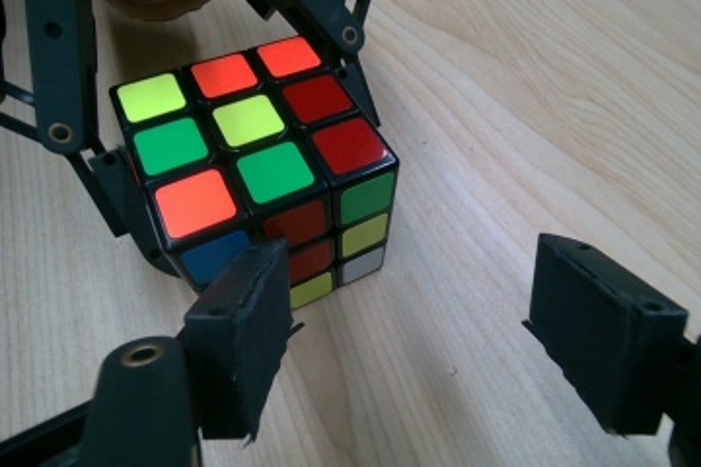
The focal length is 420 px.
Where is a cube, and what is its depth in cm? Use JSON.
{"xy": [256, 166], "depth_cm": 8.4}
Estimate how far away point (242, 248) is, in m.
0.083
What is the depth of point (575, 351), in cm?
8.2
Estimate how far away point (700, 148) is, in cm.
18.8
